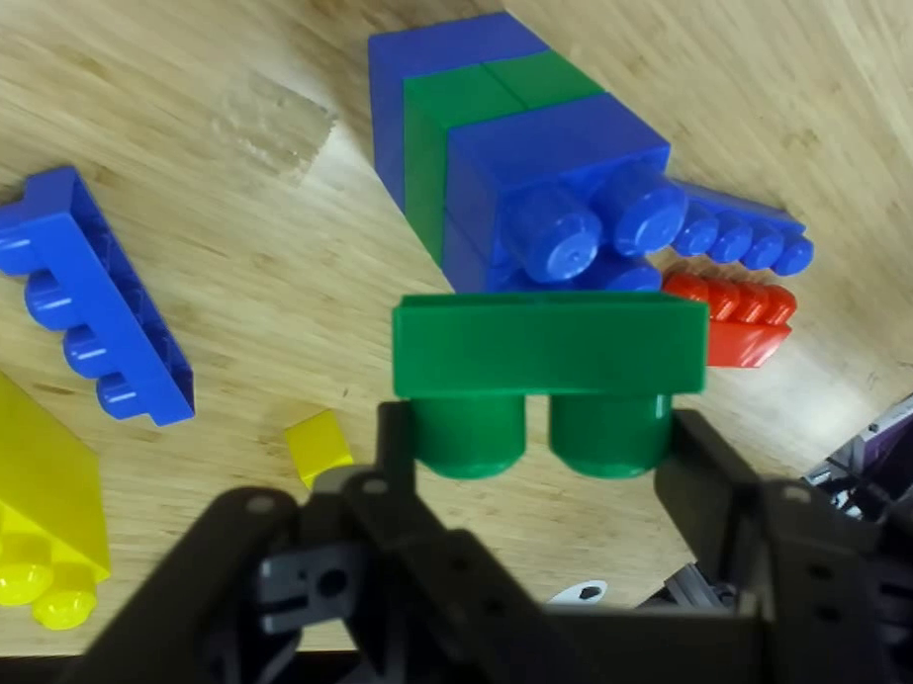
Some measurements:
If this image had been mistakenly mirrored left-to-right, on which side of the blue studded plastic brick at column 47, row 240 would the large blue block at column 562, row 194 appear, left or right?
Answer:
left
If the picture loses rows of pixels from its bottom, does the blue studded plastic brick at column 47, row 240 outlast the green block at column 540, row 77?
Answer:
no
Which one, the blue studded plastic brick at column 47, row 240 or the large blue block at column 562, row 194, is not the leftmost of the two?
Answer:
the large blue block
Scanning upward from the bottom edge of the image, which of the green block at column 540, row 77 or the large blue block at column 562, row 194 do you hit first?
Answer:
the large blue block
